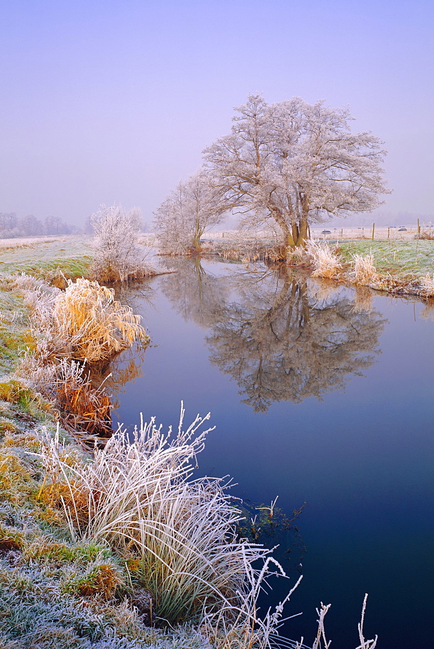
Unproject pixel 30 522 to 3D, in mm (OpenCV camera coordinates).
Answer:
(-1125, 1194, 2418)

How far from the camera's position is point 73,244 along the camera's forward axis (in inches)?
1233

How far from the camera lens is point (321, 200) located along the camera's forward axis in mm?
22062

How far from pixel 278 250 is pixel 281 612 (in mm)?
26835

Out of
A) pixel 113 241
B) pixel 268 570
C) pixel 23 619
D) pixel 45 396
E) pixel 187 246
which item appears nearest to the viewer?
pixel 23 619

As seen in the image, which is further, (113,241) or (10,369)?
(113,241)

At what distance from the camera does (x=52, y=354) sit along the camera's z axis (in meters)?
6.36

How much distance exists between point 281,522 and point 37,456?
7.08ft

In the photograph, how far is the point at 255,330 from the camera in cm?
1060

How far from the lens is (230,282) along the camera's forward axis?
19.3 metres

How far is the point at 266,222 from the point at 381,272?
11257mm

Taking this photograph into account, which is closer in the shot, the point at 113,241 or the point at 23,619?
the point at 23,619

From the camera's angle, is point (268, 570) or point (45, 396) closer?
point (268, 570)

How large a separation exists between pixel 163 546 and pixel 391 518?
2.27m

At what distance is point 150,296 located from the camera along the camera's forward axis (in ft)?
53.3

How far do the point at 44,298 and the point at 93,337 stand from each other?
180 cm

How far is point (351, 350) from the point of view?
886 cm

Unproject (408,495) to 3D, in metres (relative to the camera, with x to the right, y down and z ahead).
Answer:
(1.89, 1.69, 3.97)

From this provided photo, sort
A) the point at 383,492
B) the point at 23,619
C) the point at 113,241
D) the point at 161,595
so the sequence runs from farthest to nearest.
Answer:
the point at 113,241, the point at 383,492, the point at 161,595, the point at 23,619

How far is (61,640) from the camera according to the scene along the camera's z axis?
1.73 m

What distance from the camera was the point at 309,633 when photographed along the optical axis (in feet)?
8.52

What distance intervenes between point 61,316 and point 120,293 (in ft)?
30.8

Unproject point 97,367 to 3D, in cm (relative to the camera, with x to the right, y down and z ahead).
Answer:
(-228, 82, 765)
